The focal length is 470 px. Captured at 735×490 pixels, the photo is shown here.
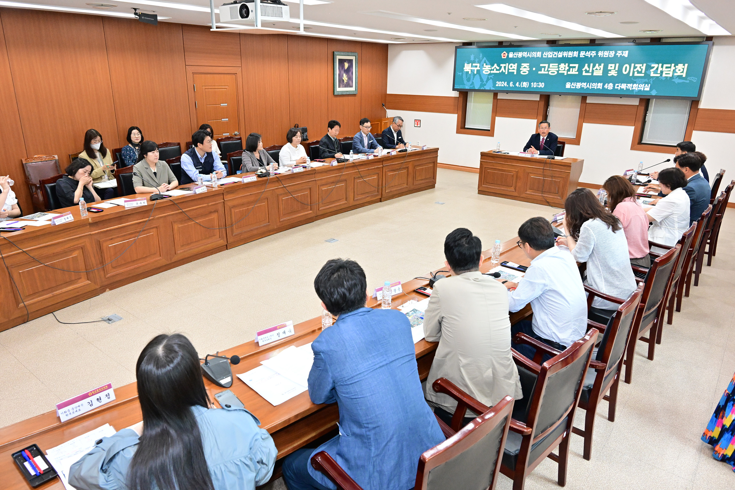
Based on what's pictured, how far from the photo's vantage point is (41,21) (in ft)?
19.3

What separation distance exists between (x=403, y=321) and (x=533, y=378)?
0.98m

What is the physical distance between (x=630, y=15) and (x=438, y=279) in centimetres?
465

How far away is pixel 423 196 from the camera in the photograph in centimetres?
825

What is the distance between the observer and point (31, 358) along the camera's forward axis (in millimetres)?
3416

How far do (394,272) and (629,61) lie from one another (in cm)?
613

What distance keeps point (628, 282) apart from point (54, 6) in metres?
6.59

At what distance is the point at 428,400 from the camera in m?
2.22

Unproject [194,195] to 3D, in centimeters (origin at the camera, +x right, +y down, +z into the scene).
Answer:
(-183, -52, 493)

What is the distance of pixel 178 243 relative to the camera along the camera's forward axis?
4.94 metres

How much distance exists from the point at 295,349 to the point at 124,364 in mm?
1812

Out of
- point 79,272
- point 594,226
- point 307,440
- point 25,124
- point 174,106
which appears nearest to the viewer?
point 307,440

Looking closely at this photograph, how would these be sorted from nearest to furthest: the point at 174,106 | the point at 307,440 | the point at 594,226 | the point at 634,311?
the point at 307,440, the point at 634,311, the point at 594,226, the point at 174,106

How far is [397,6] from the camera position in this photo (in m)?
5.33

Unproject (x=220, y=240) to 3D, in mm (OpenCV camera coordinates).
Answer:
(-1701, -55, 5375)

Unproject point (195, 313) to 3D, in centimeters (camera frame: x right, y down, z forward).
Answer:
(-150, 60, 405)

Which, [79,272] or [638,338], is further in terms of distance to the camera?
[79,272]

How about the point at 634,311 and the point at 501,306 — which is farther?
the point at 634,311

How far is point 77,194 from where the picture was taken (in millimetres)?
4516

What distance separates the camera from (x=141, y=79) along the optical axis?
6984mm

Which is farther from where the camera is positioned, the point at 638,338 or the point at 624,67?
the point at 624,67

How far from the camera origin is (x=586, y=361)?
6.78 ft

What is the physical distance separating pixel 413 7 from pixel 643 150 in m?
5.41
